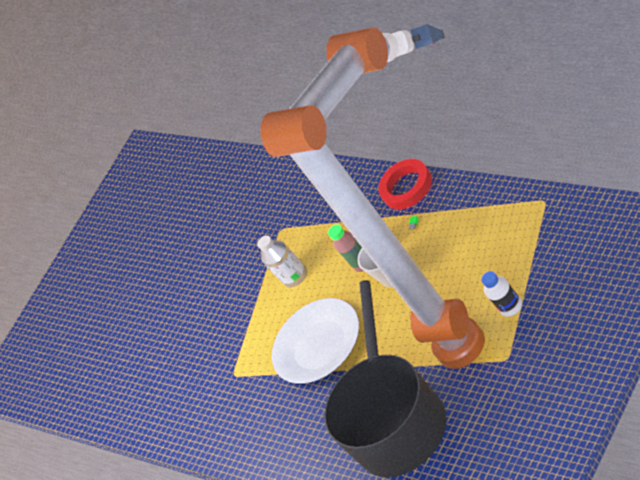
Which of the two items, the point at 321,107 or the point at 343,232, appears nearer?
the point at 321,107

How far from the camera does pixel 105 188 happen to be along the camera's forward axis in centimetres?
444.9

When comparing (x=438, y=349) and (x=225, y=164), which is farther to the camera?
(x=225, y=164)

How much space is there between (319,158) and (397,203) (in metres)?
0.71

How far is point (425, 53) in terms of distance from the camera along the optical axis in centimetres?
519.8

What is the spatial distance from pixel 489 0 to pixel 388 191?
1427 millimetres

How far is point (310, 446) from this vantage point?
3636 millimetres

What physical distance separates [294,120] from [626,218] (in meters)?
0.77

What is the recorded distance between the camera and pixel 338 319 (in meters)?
3.79

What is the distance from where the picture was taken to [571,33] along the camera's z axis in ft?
16.22

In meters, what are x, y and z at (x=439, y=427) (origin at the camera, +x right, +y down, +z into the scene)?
(0.220, 0.345, 3.470)

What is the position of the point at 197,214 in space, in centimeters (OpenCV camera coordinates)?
(-27.4, -5.7, 421.9)

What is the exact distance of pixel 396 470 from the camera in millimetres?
3465

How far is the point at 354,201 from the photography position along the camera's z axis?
128.55 inches

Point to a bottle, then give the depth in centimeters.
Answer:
(346,245), 378.5 centimeters

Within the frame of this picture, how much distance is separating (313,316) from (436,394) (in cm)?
40.0

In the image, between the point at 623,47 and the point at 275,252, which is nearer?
the point at 275,252

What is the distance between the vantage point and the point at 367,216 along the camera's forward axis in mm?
3294
